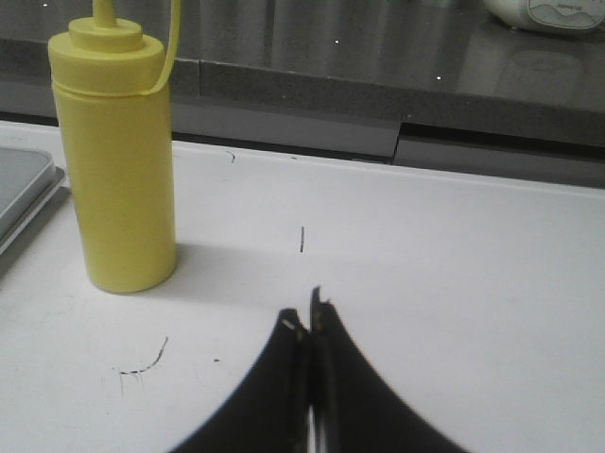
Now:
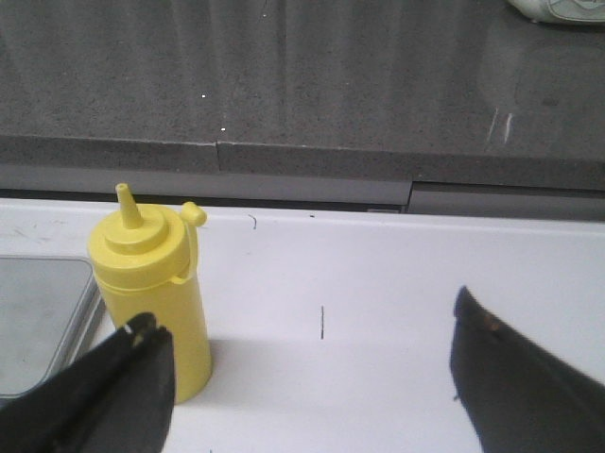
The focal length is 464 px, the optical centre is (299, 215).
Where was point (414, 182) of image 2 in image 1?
[402, 125]
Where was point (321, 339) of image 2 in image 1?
[300, 252]
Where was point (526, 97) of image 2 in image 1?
[512, 67]
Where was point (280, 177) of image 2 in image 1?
[263, 111]
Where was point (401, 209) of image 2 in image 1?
[386, 162]
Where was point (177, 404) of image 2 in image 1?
[131, 294]
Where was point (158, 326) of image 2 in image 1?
on the gripper
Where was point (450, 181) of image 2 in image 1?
[439, 125]
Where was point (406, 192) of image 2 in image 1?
[393, 141]
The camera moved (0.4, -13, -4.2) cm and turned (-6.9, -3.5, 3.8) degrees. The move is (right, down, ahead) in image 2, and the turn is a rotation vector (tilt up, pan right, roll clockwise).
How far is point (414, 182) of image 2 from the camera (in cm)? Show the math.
Match in image 1: (402, 125)
Lens distortion: small
Without the rotation = (402, 125) rotated by (6.9, 3.5, -3.8) degrees = (428, 55)
Shift in y = 55 - 182 = -127 px
Pixels from centre = 55 - 215 = -160 px
Depth = (focal length * move down - pixels from centre * move ahead) / shift = (464 * (-13) - (-160) * (-4.2)) / (-127) = (-6032 - 672) / (-127) = -6704 / (-127) = 52.8 cm
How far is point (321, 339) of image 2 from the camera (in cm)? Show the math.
Match in image 1: (300, 252)
Lens distortion: small
Without the rotation = (300, 252) rotated by (6.9, 3.5, -3.8) degrees = (329, 195)
Shift in y = 195 - 339 = -144 px
Pixels from centre = 195 - 215 = -20 px
Depth = (focal length * move down - pixels from centre * move ahead) / shift = (464 * (-13) - (-20) * (-4.2)) / (-144) = (-6032 - 84) / (-144) = -6116 / (-144) = 42.5 cm
